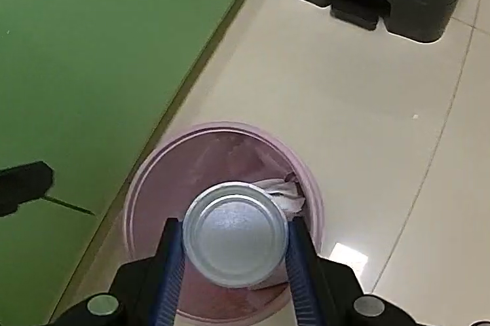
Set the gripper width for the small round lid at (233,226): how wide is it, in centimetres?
Around 3 cm
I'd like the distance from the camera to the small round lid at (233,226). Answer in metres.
Around 0.12 m
